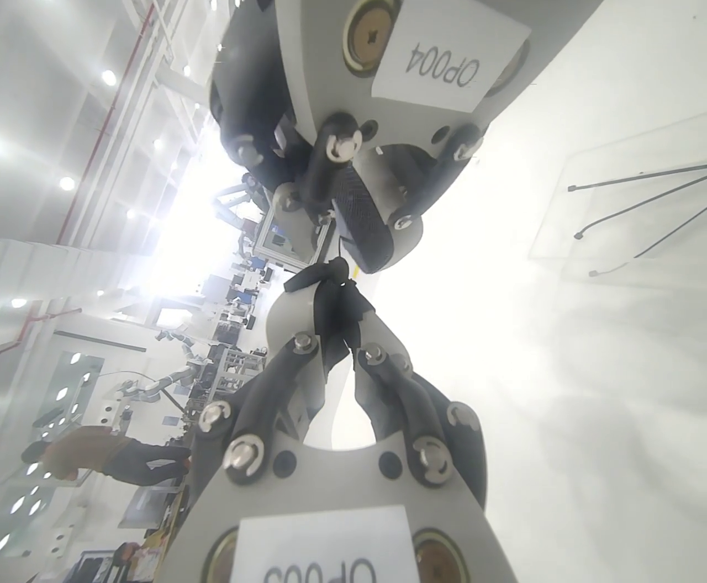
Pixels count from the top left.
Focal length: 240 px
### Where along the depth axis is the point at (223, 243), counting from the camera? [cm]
554.4 cm.

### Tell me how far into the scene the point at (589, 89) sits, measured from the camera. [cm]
25.3 cm.

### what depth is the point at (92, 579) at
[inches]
113.1 in.

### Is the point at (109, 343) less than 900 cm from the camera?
Yes.

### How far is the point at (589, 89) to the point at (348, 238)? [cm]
33.8 cm.

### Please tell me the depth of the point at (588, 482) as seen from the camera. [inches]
6.5 in.

